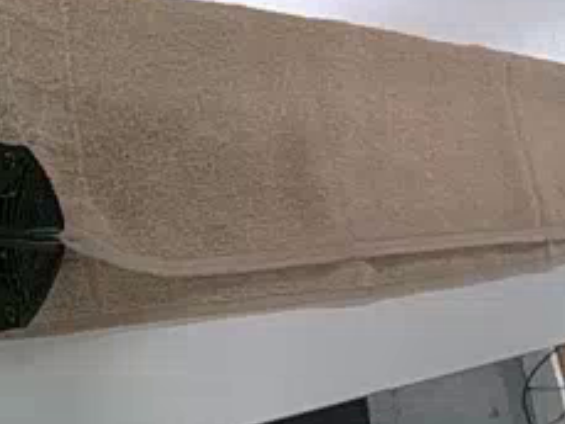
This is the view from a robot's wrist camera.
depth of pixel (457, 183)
38.2 centimeters.

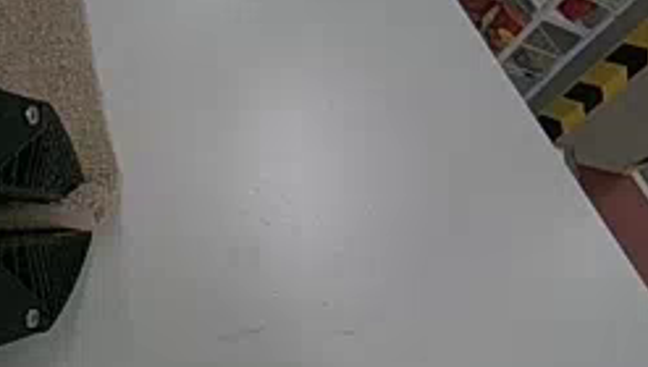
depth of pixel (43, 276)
16.0 centimeters.

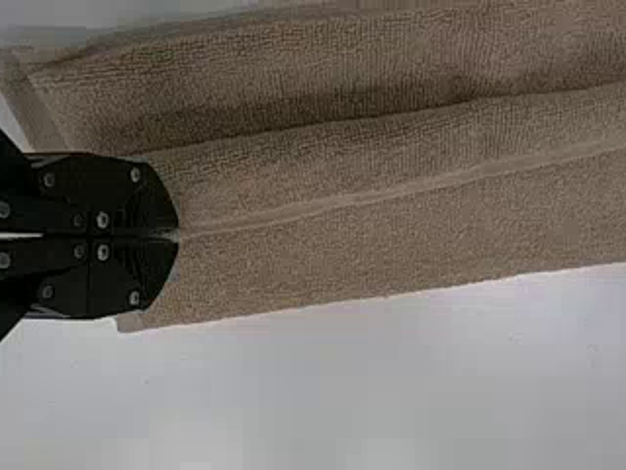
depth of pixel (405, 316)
29.1 centimeters.

